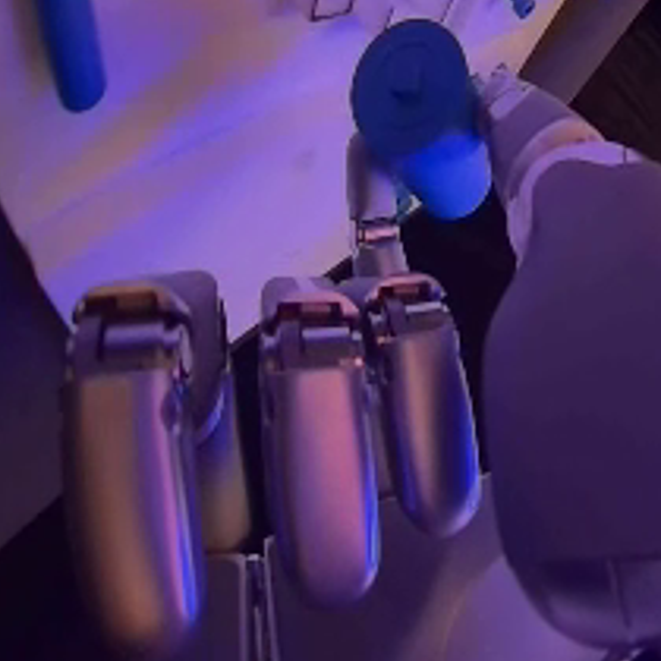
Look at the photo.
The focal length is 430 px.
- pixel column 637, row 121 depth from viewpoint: 128.6 centimetres
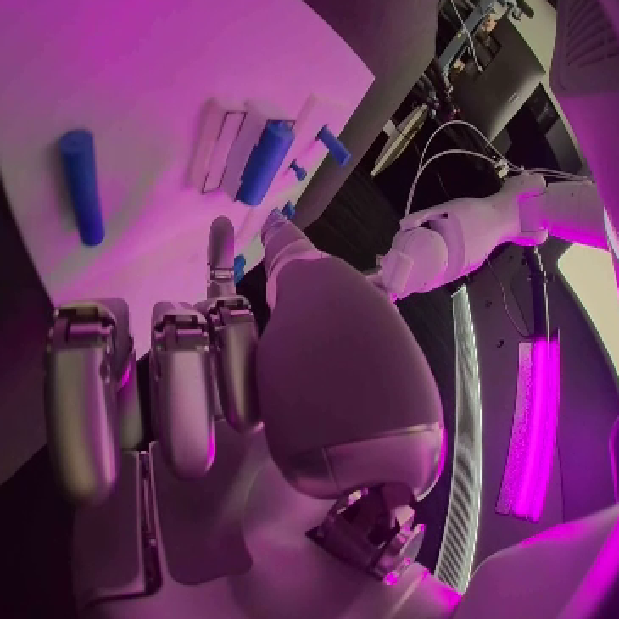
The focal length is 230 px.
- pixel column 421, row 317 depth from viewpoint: 197.0 centimetres
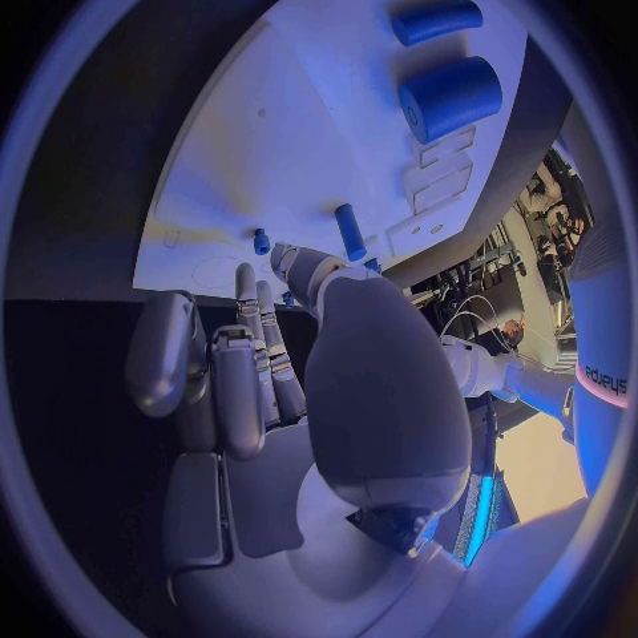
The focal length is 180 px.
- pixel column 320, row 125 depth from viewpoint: 8.6 centimetres
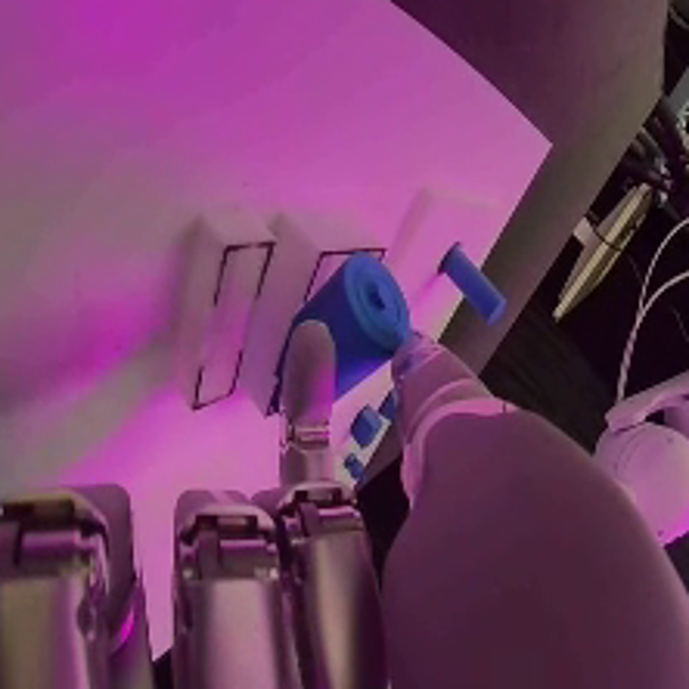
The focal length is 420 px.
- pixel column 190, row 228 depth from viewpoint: 11.8 centimetres
